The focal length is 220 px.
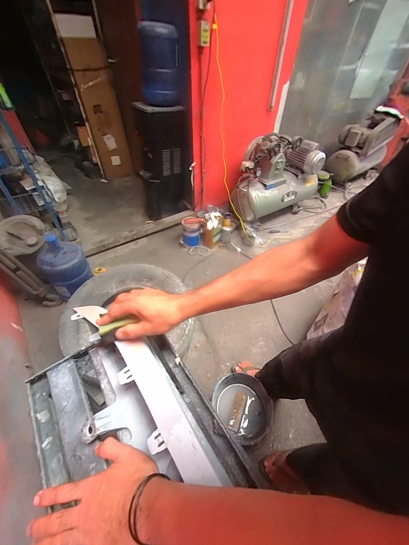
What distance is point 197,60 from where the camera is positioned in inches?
54.99

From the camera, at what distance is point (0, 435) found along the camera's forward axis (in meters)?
0.762

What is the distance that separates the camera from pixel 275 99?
187.8cm

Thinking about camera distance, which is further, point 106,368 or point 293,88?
point 293,88

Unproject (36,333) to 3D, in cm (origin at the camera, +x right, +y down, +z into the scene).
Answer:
(-107.1, 39.2, 139.4)

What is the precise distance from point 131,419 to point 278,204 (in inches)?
82.19

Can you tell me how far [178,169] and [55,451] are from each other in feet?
6.305

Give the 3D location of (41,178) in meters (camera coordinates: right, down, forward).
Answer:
(-1.532, -0.887, 2.047)

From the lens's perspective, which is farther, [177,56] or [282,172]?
[282,172]

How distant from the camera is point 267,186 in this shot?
1943 mm

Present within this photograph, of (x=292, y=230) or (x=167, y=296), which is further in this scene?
(x=292, y=230)

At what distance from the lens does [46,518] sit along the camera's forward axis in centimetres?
30.0

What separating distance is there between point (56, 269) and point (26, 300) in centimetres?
43.9

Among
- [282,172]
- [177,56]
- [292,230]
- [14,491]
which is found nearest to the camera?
[14,491]

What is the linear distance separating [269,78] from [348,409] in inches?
90.44

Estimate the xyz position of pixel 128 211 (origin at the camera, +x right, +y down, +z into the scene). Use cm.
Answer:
(-84.0, -68.0, 242.0)

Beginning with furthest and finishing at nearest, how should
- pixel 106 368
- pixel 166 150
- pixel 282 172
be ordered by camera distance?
pixel 282 172
pixel 166 150
pixel 106 368

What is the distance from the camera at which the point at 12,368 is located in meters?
1.053

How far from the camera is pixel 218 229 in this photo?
78.63 inches

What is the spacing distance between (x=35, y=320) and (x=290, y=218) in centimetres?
245.8

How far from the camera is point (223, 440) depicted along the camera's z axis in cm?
38.6

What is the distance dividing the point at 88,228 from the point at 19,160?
0.792 m

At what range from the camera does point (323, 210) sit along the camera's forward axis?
2546mm
